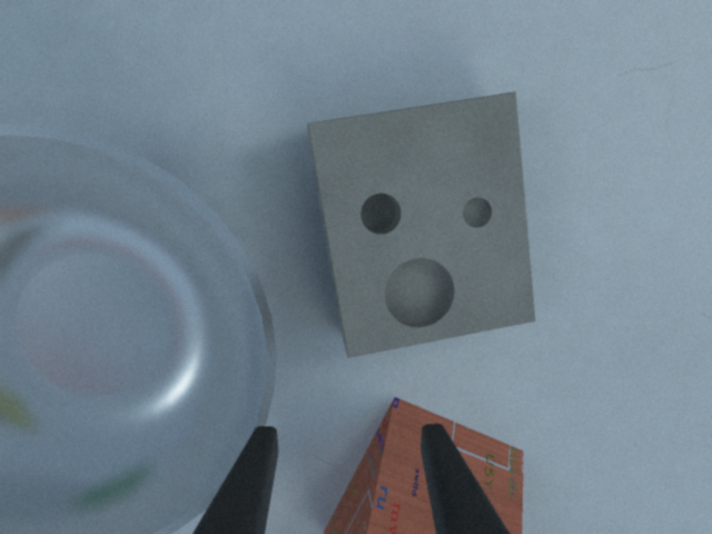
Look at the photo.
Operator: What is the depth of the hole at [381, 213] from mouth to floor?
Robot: 10 millimetres
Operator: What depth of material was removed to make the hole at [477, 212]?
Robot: 4 millimetres
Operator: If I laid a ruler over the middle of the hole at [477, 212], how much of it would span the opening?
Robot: 11 millimetres
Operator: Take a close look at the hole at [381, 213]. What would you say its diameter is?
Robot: 14 millimetres
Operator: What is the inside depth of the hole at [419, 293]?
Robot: 6 millimetres
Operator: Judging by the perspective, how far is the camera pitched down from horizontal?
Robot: 78 degrees
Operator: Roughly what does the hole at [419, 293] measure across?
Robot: 25 millimetres
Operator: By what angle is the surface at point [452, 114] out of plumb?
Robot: 90 degrees
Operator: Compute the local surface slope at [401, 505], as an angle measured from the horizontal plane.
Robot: 44 degrees
